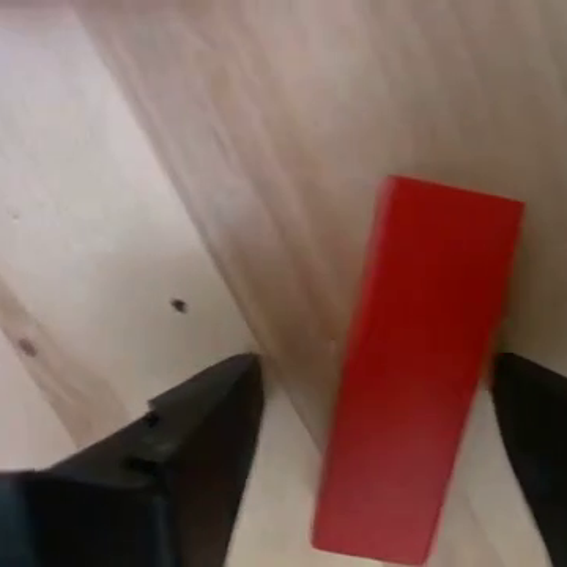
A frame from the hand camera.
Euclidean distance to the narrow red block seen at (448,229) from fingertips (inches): 1.4
